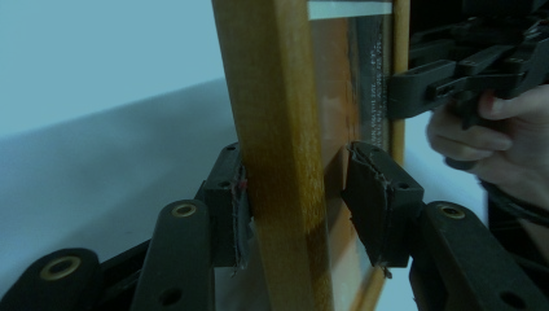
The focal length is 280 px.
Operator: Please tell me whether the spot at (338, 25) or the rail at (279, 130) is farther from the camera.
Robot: spot at (338, 25)
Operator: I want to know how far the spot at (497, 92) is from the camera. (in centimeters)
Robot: 17.0
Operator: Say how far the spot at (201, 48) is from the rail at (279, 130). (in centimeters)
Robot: 20.4
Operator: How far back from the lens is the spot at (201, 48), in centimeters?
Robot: 24.5
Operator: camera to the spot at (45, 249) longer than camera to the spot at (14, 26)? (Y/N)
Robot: N
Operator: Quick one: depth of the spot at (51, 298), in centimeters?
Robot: 4.8
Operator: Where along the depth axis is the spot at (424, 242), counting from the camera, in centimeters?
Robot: 7.0
